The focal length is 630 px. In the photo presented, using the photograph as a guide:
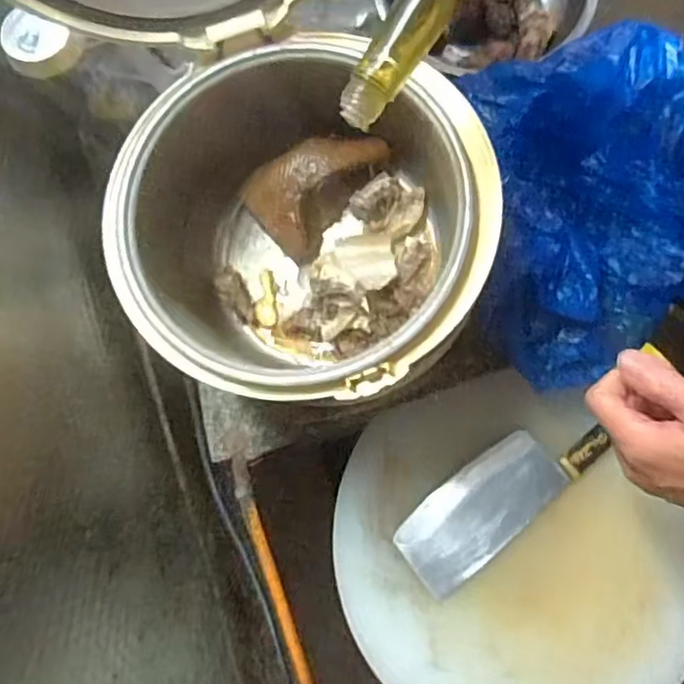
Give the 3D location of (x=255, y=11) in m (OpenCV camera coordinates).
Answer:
(-0.060, -0.230, 0.424)

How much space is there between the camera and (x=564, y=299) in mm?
514

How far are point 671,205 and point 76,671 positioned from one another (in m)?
0.58

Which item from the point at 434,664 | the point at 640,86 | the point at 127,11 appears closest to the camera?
the point at 127,11

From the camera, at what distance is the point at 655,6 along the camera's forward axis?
1503mm

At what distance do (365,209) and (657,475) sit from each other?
0.30m

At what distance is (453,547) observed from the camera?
65.7 cm

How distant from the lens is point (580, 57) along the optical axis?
50.3 centimetres

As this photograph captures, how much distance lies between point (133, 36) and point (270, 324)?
241 mm

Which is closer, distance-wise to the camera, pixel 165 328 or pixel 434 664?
pixel 165 328

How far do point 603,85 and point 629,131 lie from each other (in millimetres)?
53

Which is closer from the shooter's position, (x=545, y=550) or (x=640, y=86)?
(x=640, y=86)

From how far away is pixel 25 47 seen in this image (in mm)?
503

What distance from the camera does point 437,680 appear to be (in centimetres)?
61.8

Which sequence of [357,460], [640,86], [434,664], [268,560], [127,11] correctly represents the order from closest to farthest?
[127,11] < [640,86] < [434,664] < [357,460] < [268,560]

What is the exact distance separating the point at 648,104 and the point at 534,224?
156mm

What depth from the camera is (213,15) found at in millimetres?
422

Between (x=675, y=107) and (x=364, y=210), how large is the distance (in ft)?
0.97

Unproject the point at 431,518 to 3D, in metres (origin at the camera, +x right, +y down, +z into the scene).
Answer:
(0.094, 0.176, 0.665)

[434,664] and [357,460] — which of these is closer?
[434,664]

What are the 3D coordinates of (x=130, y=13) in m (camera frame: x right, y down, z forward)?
(-0.139, -0.217, 0.410)

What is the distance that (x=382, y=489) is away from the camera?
67.8 centimetres

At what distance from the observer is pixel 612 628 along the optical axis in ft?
2.04
